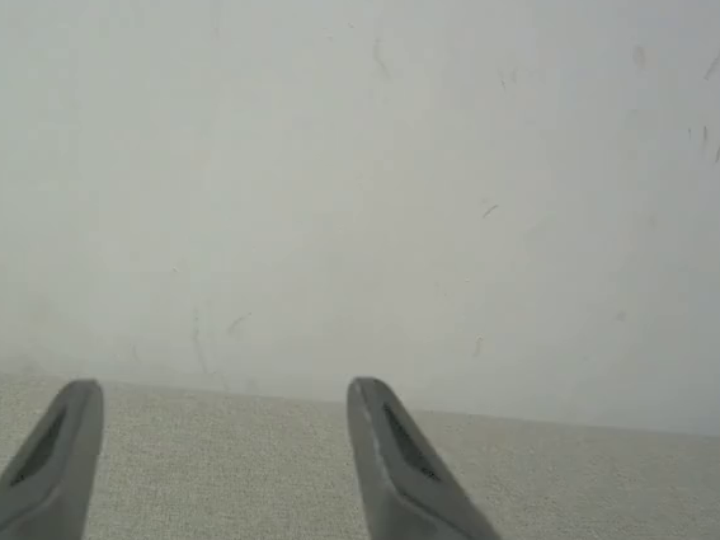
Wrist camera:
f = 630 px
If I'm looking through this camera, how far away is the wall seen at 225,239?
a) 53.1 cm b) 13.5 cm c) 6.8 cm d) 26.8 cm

a) 53.1 cm

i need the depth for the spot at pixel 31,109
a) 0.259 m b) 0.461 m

b) 0.461 m

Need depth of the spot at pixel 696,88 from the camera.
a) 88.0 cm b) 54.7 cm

b) 54.7 cm

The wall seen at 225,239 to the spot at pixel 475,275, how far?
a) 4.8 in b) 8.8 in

b) 8.8 in

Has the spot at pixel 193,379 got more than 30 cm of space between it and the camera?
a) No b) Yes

b) Yes

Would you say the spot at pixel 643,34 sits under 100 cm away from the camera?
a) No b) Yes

b) Yes

